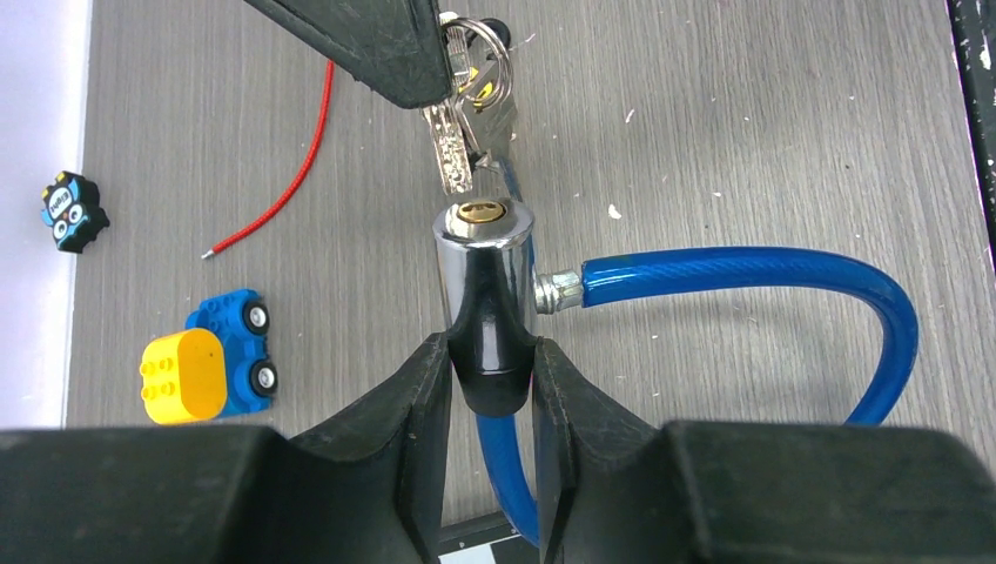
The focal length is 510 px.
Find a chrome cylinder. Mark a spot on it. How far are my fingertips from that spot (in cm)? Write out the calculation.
Where the fingertips would meet: pixel (487, 345), depth: about 14.9 cm
Chrome cylinder: pixel (482, 228), depth: about 11.7 cm
Ahead = object depth - fingertip depth = 11.7 - 14.9 = -3.2 cm
Right of the fingertips: about 0.0 cm
Down from the fingertips: about -3.1 cm
Total distance = sqrt(ahead^2 + right^2 + down^2) = sqrt((-3.2)^2 + 0.0^2 + (-3.1)^2) = 4.5 cm
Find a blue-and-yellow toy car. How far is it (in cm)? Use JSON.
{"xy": [209, 370], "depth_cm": 35.5}
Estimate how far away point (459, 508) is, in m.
0.338
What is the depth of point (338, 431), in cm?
7.7
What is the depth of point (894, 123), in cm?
28.5
